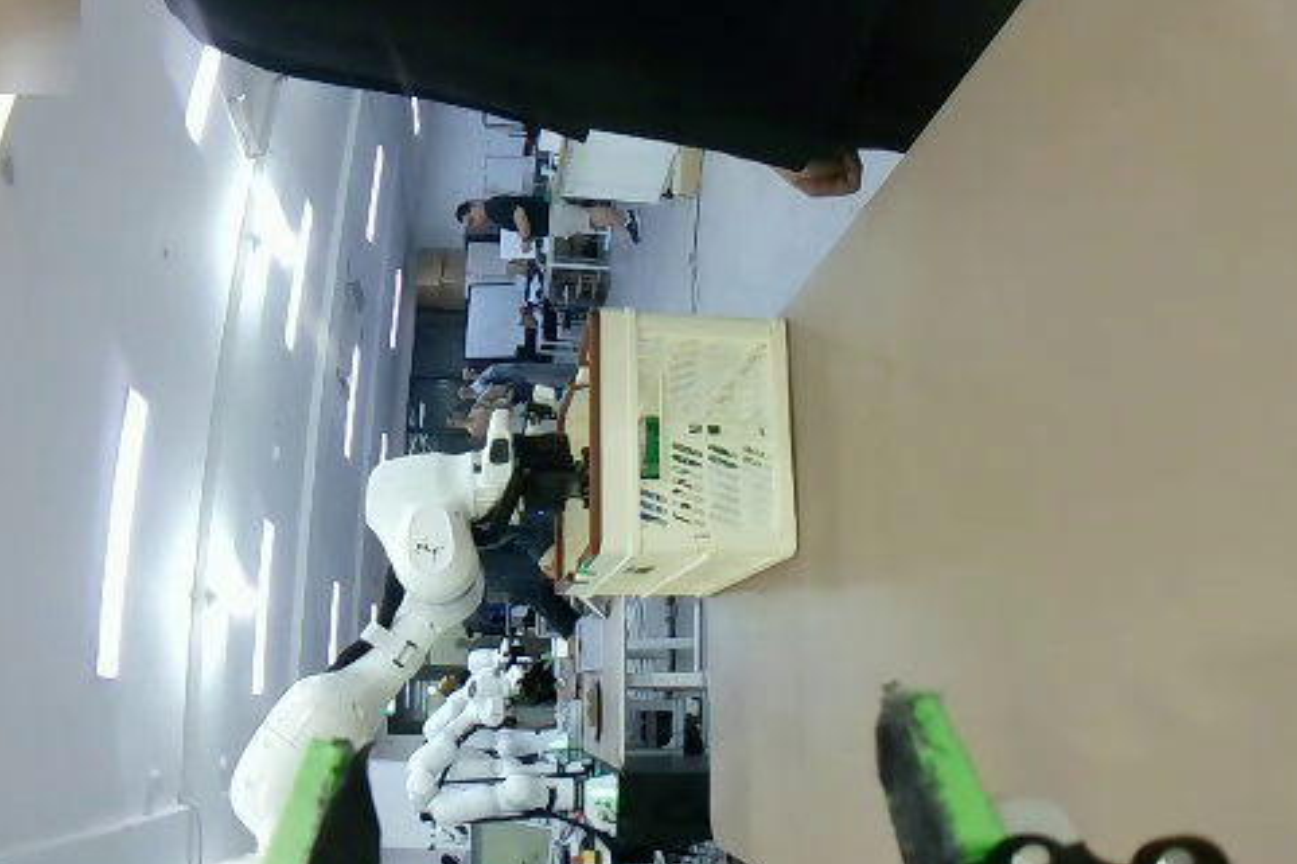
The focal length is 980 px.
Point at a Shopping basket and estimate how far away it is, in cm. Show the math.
Position in the image: (706, 461)
Opposite edges: (599, 452), (793, 462)
Size in the image = sqrt((793 - 599)^2 + (462 - 452)^2) = 194 px
Real size: about 17.5 cm
Depth = focal length * real size / size in the image = 980 * 17.5 / 194 = 88.4 cm
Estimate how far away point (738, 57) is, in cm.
61.6
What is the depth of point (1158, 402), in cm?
38.7
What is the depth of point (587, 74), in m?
0.63
